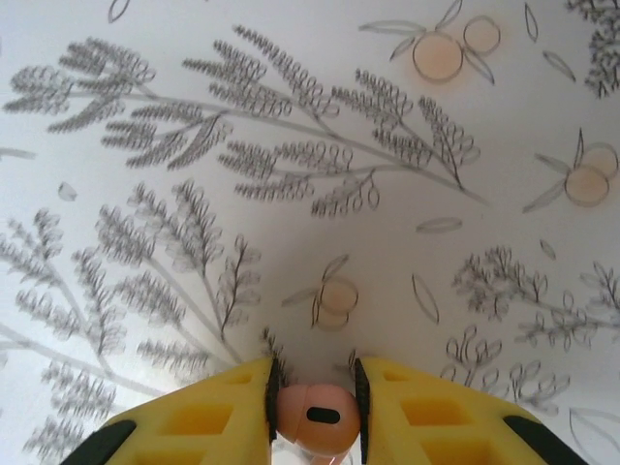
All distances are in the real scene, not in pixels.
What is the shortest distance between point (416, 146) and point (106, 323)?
86 mm

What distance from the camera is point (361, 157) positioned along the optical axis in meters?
0.09

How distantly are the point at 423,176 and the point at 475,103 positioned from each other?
0.02m

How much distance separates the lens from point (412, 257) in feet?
0.30

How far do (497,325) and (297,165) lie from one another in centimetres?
6.5

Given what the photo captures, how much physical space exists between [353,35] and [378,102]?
0.051 feet

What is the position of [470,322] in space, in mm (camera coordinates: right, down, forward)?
(40, 23, 95)

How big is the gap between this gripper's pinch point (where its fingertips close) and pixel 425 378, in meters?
0.03

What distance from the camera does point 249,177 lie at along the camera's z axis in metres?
0.09

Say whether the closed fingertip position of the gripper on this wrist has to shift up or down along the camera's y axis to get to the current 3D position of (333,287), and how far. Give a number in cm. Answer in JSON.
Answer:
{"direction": "up", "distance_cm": 2.2}

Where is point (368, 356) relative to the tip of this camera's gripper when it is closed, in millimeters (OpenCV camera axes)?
(13, -4, 2)

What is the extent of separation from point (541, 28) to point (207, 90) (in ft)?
0.25

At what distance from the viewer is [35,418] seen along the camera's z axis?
96mm

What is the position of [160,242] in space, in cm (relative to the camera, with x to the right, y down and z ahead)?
(-3.6, 0.2, 9.0)

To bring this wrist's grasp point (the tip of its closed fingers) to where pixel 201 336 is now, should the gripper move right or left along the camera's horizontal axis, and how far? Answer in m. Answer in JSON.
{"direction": "left", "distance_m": 0.029}

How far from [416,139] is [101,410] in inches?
4.08

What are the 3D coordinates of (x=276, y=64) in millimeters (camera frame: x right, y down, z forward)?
(-8, -38, 85)

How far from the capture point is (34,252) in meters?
0.09

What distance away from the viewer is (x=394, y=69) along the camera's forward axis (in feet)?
0.28

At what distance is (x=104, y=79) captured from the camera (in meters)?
0.08

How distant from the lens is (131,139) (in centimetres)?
8.6

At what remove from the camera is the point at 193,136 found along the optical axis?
0.284ft
